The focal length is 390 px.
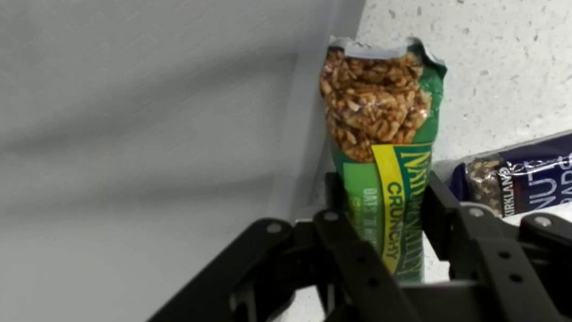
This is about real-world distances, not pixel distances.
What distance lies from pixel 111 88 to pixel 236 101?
0.057m

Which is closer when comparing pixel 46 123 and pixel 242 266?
pixel 242 266

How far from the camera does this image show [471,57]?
16.5 cm

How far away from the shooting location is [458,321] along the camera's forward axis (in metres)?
0.081

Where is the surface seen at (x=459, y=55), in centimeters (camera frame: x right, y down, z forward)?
(7.6, -4.6, 16.5)

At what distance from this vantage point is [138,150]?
20.0 cm

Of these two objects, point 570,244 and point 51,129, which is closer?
point 570,244

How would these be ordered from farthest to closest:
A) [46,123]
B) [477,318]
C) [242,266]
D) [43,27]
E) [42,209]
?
1. [42,209]
2. [46,123]
3. [43,27]
4. [242,266]
5. [477,318]

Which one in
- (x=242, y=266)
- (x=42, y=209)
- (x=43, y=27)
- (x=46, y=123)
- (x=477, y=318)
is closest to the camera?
(x=477, y=318)

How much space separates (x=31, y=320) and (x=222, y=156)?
19.6 cm

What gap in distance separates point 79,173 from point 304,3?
5.70 inches

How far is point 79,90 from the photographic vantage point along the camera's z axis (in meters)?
0.186

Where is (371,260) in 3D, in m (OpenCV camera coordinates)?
(0.021, 0.024, 0.094)

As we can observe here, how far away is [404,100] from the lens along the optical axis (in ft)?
0.434

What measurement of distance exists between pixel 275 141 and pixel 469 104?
0.094 m

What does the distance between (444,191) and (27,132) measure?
19.7cm

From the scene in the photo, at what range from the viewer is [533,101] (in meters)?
0.173

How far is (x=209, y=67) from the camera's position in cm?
17.5

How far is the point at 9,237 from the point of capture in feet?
0.782

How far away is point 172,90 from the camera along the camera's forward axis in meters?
0.182

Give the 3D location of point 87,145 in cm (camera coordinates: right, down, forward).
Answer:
(-9.9, -0.8, 20.1)

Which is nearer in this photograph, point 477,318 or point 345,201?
point 477,318

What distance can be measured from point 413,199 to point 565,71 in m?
0.097
